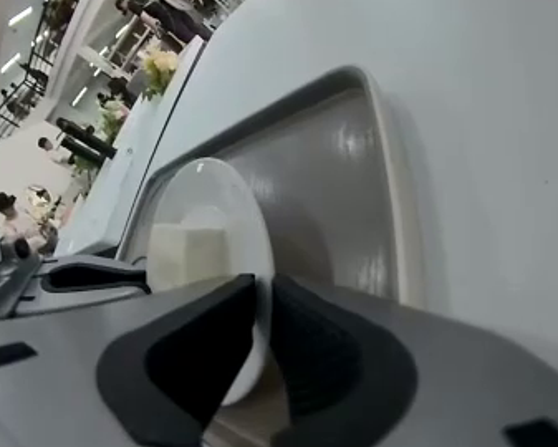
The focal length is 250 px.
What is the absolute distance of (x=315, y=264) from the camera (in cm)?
13.4

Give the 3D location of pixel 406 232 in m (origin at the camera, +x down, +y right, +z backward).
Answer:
(0.006, 0.055, -0.105)

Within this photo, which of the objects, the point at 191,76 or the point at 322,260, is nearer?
the point at 322,260

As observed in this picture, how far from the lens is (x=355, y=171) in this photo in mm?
132

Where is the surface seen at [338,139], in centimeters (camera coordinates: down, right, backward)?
(-5.0, 3.8, -14.7)

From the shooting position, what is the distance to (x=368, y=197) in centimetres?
12.3

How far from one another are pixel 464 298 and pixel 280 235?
0.102 m

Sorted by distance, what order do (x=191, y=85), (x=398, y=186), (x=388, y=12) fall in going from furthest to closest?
(x=191, y=85) → (x=388, y=12) → (x=398, y=186)

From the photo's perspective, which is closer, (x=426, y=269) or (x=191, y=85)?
(x=426, y=269)

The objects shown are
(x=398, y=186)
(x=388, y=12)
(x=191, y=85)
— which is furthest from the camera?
(x=191, y=85)

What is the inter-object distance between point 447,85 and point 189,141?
1.141ft

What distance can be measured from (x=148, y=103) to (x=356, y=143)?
2.775 feet

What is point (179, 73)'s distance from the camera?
0.604 meters

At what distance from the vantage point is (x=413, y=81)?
14.2 centimetres

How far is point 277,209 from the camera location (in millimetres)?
165

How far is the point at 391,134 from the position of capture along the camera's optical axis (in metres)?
0.120

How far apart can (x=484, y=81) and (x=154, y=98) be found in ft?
2.821

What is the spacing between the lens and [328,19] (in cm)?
23.4

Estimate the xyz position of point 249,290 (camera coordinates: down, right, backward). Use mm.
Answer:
(29, -12, -107)

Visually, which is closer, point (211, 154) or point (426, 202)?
point (426, 202)

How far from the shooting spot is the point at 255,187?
0.610ft

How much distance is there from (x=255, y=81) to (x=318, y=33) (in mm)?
105

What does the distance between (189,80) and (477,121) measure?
0.647 m
